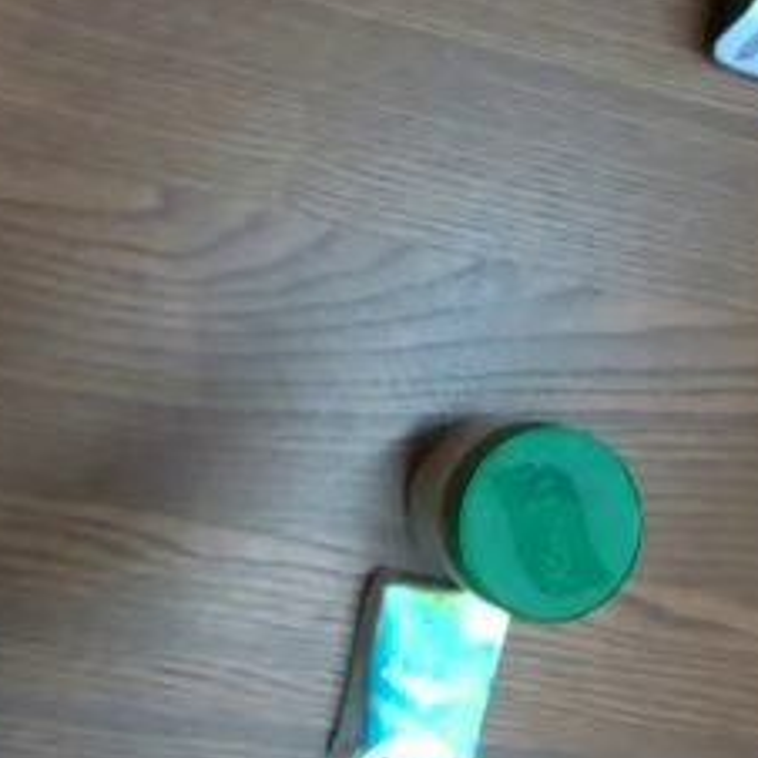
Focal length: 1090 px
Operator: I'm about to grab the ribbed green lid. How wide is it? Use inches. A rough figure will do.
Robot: 3
